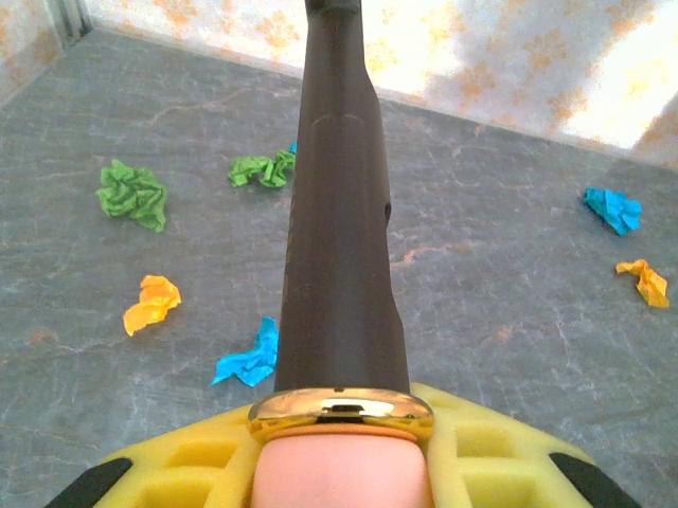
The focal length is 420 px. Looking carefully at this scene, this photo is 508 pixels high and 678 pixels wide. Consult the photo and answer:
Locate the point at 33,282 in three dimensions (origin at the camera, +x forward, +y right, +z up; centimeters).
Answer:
(32.9, -23.9, -2.2)

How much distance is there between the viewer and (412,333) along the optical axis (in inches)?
14.31

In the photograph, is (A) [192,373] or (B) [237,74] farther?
(B) [237,74]

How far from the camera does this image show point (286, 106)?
0.53m

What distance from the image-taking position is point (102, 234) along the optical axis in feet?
1.21

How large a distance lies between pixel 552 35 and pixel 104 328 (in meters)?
0.61

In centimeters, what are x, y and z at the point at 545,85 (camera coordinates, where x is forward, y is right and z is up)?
(58.1, 29.7, 23.9)

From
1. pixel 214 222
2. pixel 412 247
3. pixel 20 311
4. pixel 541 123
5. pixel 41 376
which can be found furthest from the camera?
pixel 541 123

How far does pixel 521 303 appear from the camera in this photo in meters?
0.41

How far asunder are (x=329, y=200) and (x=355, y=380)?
35 mm

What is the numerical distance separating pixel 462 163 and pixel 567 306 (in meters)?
0.21

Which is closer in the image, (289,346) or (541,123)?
(289,346)

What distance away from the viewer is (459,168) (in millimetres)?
519

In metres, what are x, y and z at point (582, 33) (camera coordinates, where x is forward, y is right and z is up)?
(0.525, 0.316, 0.282)

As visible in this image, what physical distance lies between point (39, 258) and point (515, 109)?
0.62m

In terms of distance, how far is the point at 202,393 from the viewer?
302mm

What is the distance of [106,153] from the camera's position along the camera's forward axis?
42.7 centimetres

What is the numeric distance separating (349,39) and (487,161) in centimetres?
47.3

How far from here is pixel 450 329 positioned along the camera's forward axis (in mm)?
373

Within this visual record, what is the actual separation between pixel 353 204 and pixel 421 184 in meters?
0.42

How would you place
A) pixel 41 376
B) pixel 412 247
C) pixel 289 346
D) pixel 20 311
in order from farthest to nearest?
pixel 412 247, pixel 20 311, pixel 41 376, pixel 289 346

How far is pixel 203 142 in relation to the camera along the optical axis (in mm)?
464

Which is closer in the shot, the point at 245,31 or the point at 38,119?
the point at 38,119
